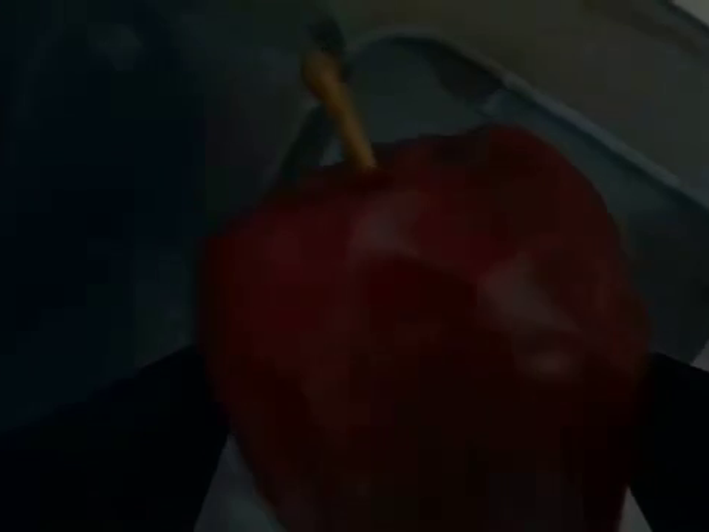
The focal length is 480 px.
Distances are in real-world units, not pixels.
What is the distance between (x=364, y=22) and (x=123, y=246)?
0.084 meters

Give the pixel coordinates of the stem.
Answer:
(338,104)

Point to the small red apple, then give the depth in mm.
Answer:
(430, 325), 71 mm

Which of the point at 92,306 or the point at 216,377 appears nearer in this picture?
the point at 216,377

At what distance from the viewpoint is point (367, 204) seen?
0.074 meters

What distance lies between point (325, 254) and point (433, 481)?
0.126ft

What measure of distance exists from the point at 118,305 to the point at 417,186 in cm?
9.6

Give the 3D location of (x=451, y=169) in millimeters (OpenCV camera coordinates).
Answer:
(16, -16, 78)

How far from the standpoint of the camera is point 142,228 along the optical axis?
0.128 metres

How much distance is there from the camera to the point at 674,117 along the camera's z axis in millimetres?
113

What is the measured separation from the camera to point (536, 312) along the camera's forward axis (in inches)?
2.79

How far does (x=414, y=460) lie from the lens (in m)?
0.072

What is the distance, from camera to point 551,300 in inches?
2.81

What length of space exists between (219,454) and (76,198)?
7.8 centimetres

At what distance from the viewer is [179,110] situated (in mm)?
121

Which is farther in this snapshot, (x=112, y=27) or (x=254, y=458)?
(x=112, y=27)

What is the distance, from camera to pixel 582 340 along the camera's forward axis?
0.072 metres

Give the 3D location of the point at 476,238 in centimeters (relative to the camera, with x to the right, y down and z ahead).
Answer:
(1.8, -0.4, 7.2)

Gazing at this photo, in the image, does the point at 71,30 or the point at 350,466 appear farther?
the point at 71,30
